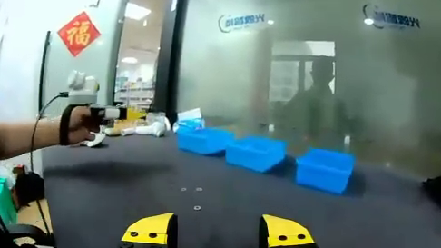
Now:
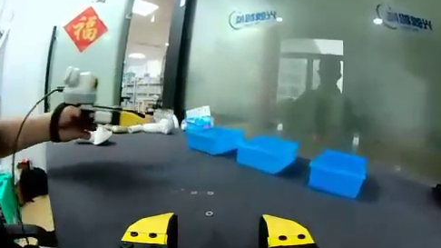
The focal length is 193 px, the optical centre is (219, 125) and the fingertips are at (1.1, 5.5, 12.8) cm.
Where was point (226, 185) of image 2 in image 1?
[217, 184]
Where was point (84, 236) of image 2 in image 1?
[82, 236]
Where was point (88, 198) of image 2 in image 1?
[85, 199]
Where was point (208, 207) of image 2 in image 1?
[198, 204]
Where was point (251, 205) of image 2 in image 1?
[242, 203]
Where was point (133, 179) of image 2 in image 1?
[128, 180]
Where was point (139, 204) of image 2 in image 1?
[134, 205]
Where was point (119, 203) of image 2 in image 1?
[115, 203]
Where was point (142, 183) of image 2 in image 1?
[138, 184]
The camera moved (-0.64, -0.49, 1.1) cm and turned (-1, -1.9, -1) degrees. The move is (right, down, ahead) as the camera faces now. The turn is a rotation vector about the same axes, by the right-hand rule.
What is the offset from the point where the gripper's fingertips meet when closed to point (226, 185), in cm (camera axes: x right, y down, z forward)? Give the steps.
In image 1: (217, 184)
Lens distortion: small
Corrected for the turn = (217, 184) rotated by (1, 1.9, 1) degrees = (222, 180)
Shift in y = 180 − 185 = -5 px, too small to triangulate
Depth ≈ 34.8 cm
Right of the camera ≈ 1.3 cm
Down from the camera ≈ 11.2 cm
From the fingertips = (right, down, depth) − fingertips = (1.3, 11.2, 34.8) − (1.1, 5.5, 12.8) = (0.2, 5.7, 22.0) cm
Between the fingers? no
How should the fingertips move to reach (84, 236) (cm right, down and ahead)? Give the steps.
In image 1: (82, 236)
Lens distortion: too large to triangulate
Depth ≈ 15.1 cm
Right of the camera ≈ -15.3 cm
Down from the camera ≈ 12.6 cm
From the fingertips = (right, down, depth) − fingertips = (-15.3, 12.6, 15.1) − (1.1, 5.5, 12.8) = (-16.4, 7.1, 2.3) cm
Between the fingers? no
